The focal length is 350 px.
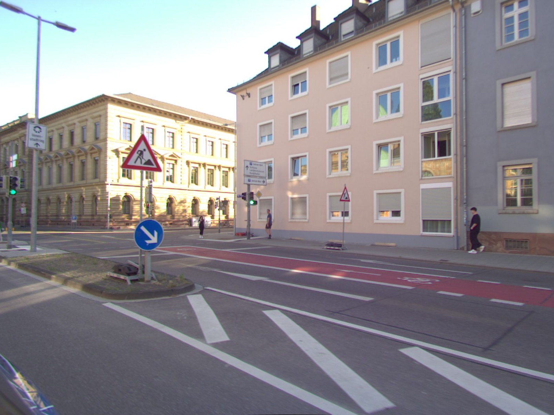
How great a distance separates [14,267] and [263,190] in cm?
1654

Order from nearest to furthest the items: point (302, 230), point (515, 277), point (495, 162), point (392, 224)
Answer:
point (515, 277) < point (495, 162) < point (392, 224) < point (302, 230)

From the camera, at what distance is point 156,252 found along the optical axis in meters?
14.5

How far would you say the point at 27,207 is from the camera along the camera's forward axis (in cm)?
5675

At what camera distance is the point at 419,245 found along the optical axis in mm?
16548

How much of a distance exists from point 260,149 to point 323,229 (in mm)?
7943

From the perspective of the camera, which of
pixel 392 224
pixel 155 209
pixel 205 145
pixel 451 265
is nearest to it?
pixel 451 265

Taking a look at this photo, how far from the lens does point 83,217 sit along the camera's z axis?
47.5 metres

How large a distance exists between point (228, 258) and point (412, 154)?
1049cm

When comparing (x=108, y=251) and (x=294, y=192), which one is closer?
(x=108, y=251)

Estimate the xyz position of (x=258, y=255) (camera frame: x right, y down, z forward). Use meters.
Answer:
(-0.71, 1.82, 13.46)

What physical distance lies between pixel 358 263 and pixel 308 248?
546 cm

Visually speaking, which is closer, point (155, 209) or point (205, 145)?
point (155, 209)

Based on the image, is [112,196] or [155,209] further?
[155,209]

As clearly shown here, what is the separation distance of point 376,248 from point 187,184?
138ft

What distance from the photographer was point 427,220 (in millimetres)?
16652

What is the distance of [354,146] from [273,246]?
7.10 meters

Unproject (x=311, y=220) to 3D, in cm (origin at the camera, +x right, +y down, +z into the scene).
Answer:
(218, 79, 2153)

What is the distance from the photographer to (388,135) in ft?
58.7

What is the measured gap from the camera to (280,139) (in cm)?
2367

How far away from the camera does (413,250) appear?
49.1 ft

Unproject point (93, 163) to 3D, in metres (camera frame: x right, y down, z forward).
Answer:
(-24.08, -5.70, 46.68)

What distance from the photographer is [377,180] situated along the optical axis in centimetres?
1829
